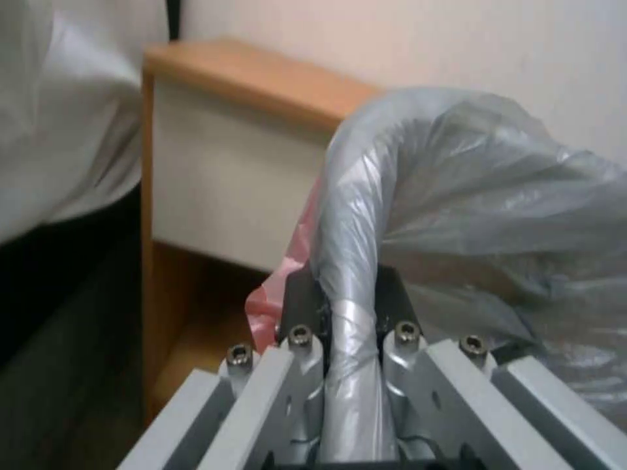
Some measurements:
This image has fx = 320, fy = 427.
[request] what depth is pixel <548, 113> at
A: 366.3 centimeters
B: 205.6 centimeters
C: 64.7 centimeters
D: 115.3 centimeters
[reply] C: 64.7 centimeters
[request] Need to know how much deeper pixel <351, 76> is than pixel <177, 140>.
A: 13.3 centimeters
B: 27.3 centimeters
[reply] B: 27.3 centimeters
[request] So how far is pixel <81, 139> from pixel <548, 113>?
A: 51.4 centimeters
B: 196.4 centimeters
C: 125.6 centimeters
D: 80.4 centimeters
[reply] D: 80.4 centimeters
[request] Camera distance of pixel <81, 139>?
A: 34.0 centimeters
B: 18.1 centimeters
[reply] A: 34.0 centimeters
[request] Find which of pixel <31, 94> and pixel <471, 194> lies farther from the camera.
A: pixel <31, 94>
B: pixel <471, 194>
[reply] A: pixel <31, 94>
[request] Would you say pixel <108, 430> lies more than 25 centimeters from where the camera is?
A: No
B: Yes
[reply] B: Yes
